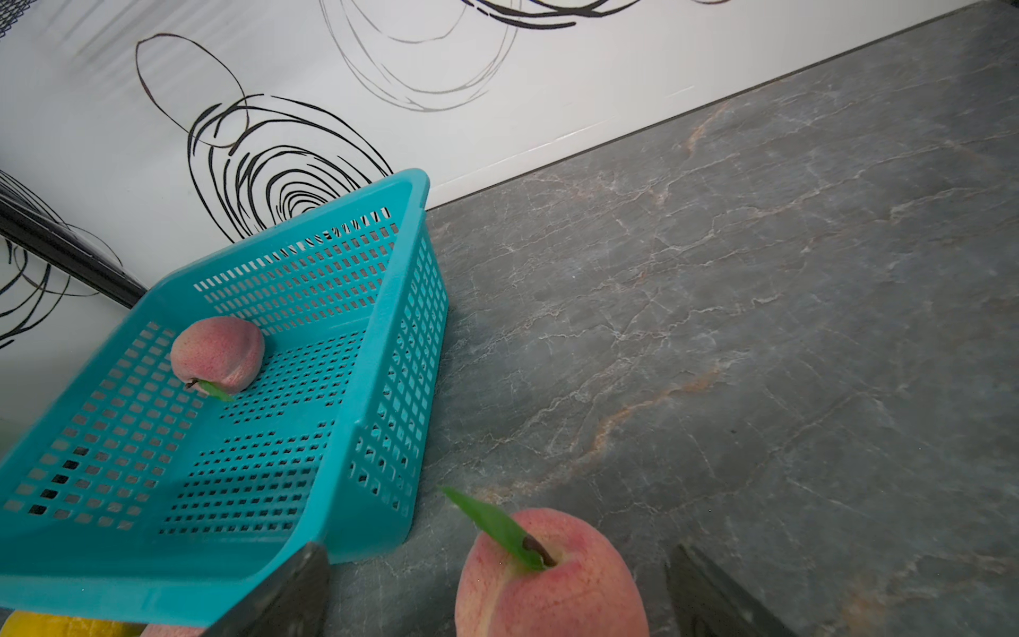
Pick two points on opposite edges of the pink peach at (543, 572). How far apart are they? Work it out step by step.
True size ≈ 6.4 cm
Endpoints: (461, 572), (629, 572)
Apparent size = 629 - 461 = 168 px
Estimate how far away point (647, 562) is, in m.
0.168
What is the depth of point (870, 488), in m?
0.152
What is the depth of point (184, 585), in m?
0.134
